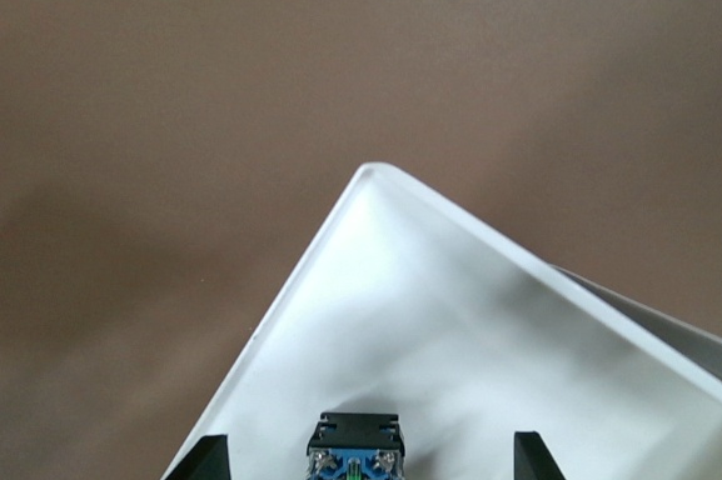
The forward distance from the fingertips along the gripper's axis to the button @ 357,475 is 0.8 centimeters.
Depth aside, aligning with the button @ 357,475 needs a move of 0.6 centimeters left and 1.7 centimeters down.
